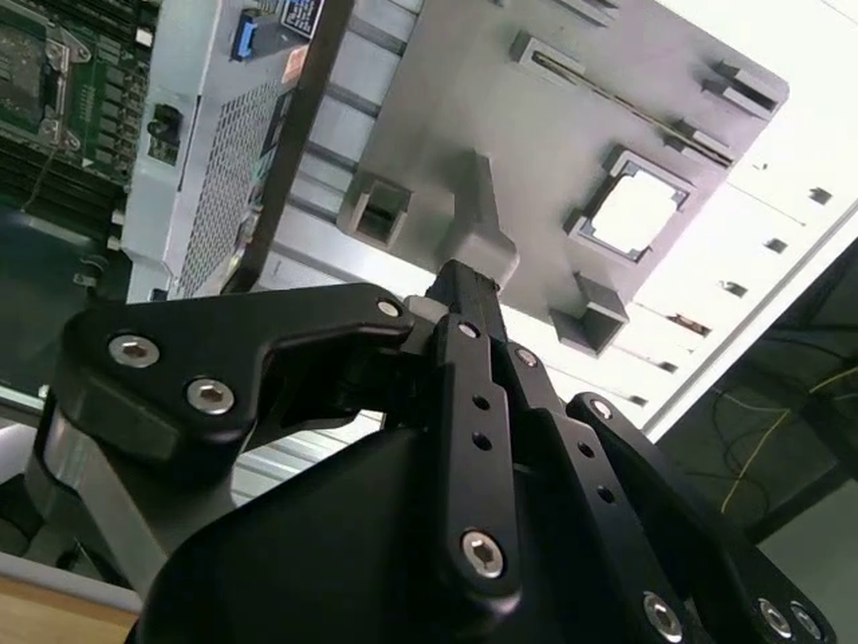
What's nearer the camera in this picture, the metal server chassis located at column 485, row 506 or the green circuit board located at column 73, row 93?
The metal server chassis is closer to the camera.
